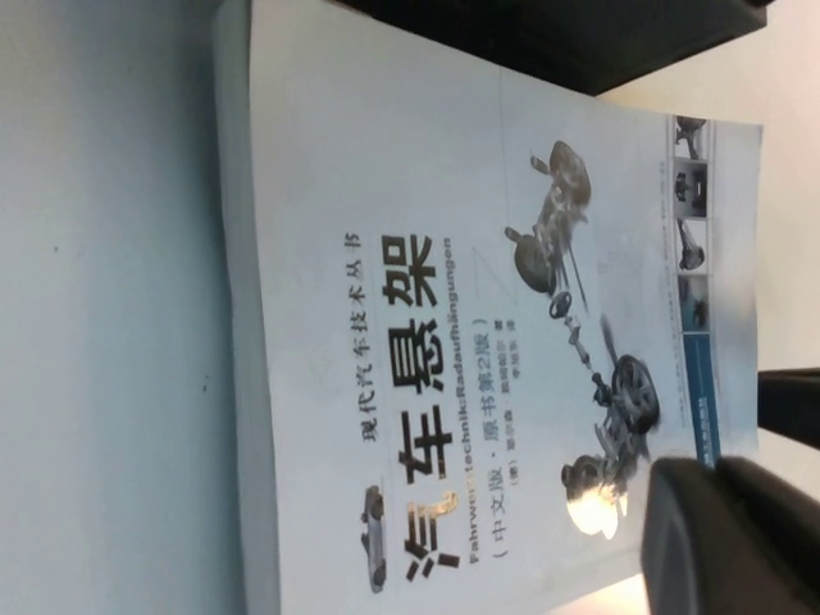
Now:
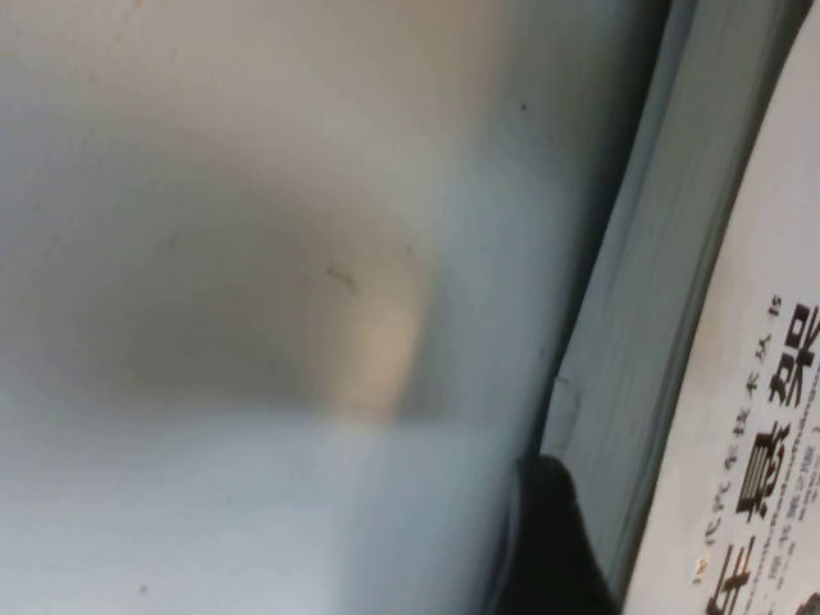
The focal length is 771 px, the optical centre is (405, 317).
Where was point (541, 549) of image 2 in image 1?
on the gripper
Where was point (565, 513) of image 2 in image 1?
on the gripper
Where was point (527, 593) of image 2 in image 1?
on the gripper
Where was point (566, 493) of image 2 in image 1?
on the gripper
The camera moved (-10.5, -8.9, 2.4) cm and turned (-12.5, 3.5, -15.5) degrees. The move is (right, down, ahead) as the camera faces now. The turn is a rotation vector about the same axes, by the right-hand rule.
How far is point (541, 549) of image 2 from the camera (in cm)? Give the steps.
Same point in image 1: it moves with the camera, so can't triangulate
Depth by eye ≈ 8.4 cm
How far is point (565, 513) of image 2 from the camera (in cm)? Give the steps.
Same point in image 1: it moves with the camera, so can't triangulate
Depth by eye ≈ 9.2 cm
